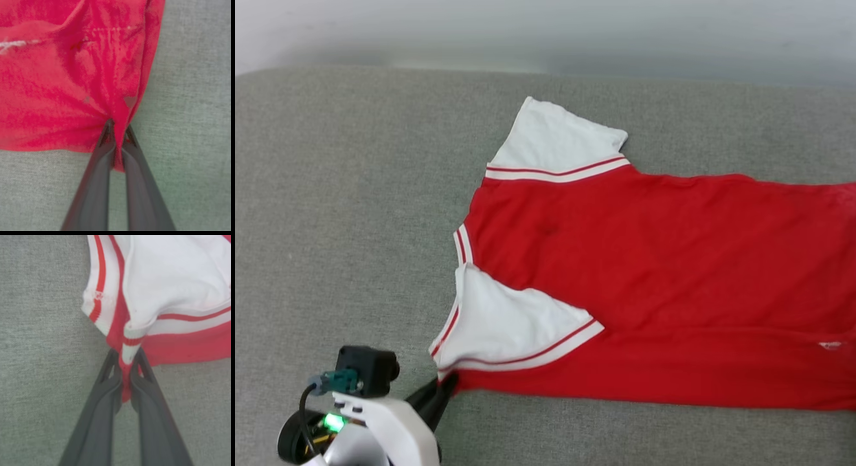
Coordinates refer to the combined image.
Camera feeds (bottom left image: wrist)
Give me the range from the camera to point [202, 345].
I'd estimate 146 millimetres.
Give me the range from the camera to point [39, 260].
I'd estimate 142 millimetres.
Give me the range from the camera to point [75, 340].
I'd estimate 136 millimetres.
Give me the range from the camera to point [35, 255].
I'd estimate 143 millimetres.
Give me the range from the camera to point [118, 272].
I'd estimate 128 millimetres.
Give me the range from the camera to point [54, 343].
I'd estimate 134 millimetres.
